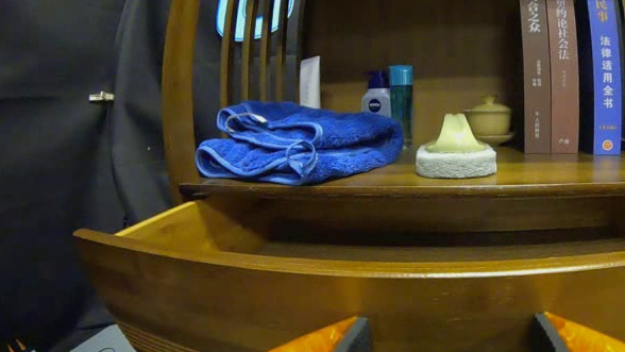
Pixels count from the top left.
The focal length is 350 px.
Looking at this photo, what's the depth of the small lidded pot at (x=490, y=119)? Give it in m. 0.435 m
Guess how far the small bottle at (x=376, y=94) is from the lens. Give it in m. 0.531 m
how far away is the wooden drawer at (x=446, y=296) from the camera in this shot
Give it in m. 0.125 m
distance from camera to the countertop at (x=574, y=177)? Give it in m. 0.226 m
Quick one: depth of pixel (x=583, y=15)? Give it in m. 0.301 m
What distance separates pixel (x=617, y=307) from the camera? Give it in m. 0.097 m
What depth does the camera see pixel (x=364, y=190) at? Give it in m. 0.271 m
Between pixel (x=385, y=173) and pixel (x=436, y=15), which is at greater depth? pixel (x=436, y=15)
